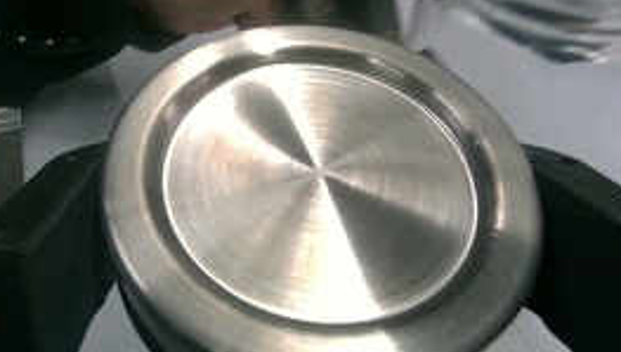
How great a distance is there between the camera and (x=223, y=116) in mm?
81

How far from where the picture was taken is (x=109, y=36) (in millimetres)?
230

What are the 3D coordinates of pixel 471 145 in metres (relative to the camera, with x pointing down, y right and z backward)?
(-0.005, 0.025, -0.082)

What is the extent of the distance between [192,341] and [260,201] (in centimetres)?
2.2

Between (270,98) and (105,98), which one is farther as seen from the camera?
(105,98)

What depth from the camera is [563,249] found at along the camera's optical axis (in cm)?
8.0

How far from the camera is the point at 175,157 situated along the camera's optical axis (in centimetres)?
7.7

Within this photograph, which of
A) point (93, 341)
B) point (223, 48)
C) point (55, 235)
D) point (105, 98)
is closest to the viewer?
point (55, 235)

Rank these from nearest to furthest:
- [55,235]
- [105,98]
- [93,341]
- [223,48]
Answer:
[55,235]
[223,48]
[93,341]
[105,98]

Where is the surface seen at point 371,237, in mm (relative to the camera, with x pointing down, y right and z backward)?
(8, 8, -73)

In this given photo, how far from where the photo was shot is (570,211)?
0.078m

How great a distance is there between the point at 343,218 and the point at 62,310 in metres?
0.040

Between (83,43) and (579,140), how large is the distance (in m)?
0.283

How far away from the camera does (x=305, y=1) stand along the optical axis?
0.460ft

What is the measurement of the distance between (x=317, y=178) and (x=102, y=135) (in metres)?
0.250

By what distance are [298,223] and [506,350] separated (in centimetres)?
19.1

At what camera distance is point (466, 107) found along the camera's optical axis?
0.086m

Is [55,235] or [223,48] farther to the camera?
[223,48]

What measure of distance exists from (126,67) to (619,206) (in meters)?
0.318

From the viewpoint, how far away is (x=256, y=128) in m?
0.081

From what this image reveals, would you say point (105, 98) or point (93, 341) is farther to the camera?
point (105, 98)

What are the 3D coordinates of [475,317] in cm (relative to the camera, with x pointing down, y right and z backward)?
(1.8, 2.0, -6.8)

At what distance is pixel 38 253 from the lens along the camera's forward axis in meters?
0.060
